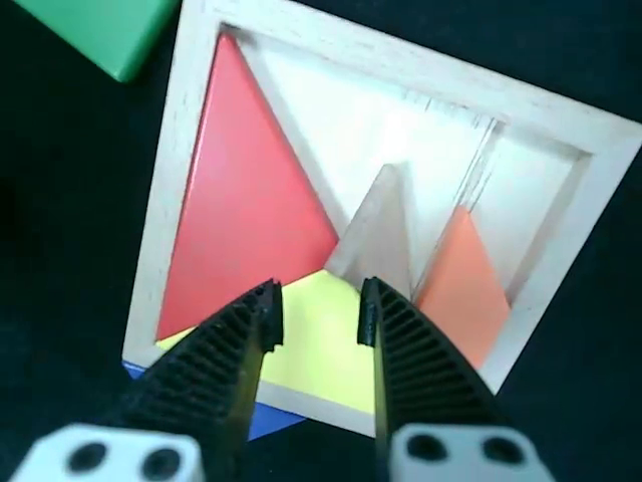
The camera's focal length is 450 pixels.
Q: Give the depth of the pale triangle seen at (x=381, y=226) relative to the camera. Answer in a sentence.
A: It's 13.2 centimetres away.
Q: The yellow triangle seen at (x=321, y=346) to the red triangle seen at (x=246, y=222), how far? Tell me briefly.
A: Estimated: 5.0 centimetres.
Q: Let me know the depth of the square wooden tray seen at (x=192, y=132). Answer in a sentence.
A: Its depth is about 12.7 centimetres.
